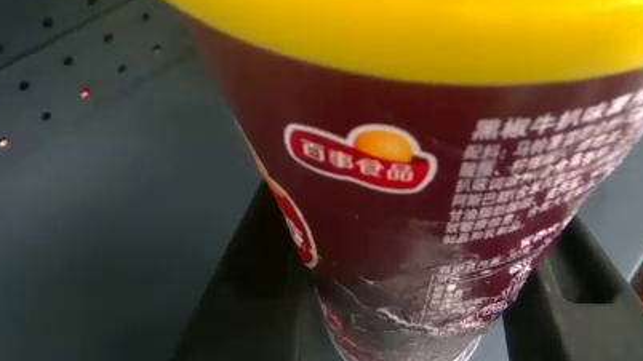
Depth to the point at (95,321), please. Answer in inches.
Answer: Looks like 9.9 in.
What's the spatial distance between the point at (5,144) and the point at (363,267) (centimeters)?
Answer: I get 27.1 cm.
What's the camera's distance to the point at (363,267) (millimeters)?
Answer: Around 73 mm.
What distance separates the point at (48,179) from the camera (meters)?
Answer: Close to 0.289 m.
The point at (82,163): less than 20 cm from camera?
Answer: Nope
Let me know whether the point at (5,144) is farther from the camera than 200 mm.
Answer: Yep
